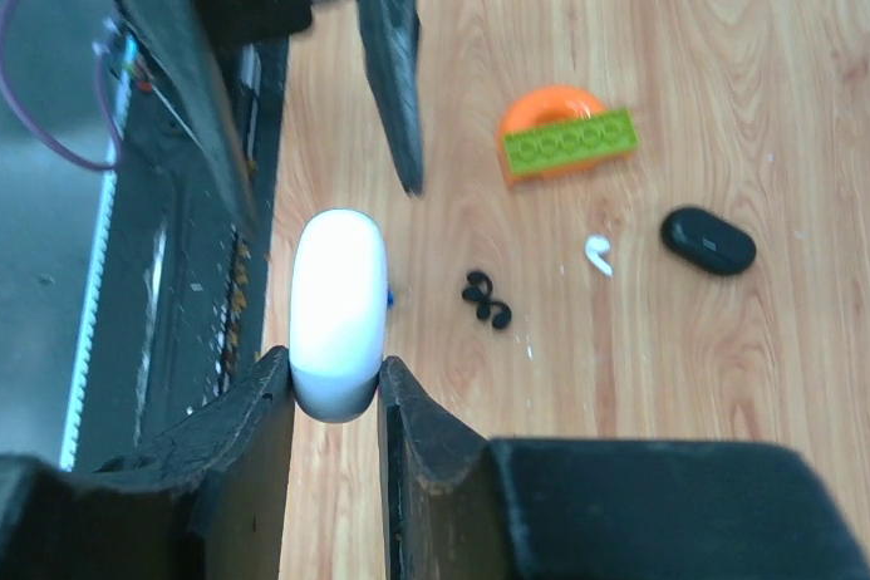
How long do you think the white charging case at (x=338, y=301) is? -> about 50mm
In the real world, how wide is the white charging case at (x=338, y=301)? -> about 22mm
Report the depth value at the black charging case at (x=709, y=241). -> about 387mm
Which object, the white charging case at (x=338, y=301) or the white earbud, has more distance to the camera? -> the white earbud
